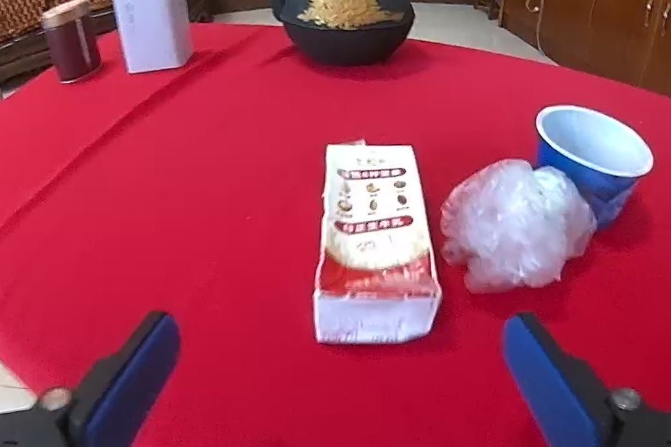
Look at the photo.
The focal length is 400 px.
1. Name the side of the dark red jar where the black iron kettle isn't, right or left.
Left
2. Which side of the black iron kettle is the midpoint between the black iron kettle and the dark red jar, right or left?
Left
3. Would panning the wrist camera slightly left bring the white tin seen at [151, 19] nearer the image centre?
Yes
